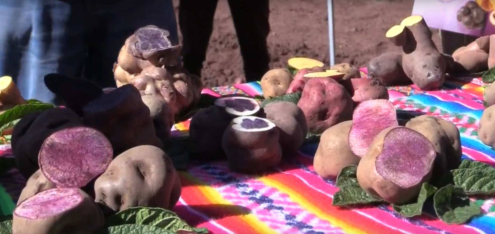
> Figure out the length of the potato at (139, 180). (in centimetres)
I'd put the potato at (139, 180) at 7.7 centimetres.
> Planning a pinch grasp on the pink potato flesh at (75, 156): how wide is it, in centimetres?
Just about 7.0 centimetres.
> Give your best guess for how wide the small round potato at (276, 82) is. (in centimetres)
4.7 centimetres wide.
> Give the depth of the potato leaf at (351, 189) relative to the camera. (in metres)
It's roughly 0.937 metres from the lens.
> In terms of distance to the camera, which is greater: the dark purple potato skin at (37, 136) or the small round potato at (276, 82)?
That would be the small round potato.
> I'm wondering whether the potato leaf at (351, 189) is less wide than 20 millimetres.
No.
